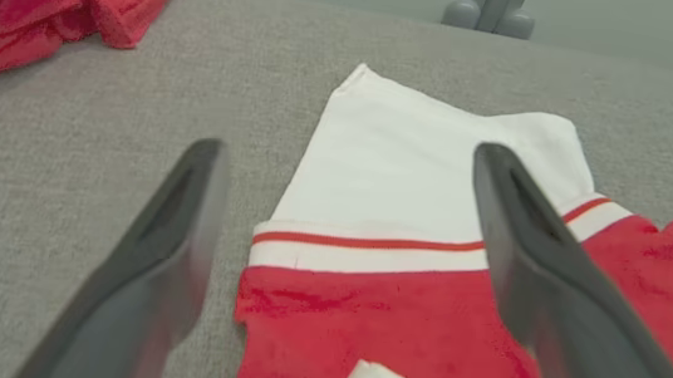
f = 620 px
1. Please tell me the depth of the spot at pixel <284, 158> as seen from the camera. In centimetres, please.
26 centimetres
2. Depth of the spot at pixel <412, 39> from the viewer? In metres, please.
0.36 metres
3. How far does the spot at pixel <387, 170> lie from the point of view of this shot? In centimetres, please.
26 centimetres
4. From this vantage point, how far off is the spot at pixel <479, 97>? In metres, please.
0.33 metres
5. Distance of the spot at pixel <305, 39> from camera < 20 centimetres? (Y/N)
N
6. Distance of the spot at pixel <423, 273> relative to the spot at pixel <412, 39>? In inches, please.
7 inches
